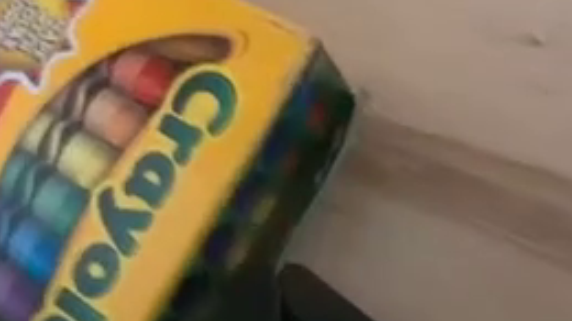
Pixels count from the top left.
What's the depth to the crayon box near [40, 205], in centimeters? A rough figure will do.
That's 10 centimeters.
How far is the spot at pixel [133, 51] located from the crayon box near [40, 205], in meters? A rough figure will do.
About 0.03 meters, straight-line.
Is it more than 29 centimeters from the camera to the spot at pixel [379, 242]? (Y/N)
N
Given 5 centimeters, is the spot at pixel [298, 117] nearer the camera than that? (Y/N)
N
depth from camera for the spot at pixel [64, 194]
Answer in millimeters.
The camera is 104 millimeters from the spot at pixel [64, 194].
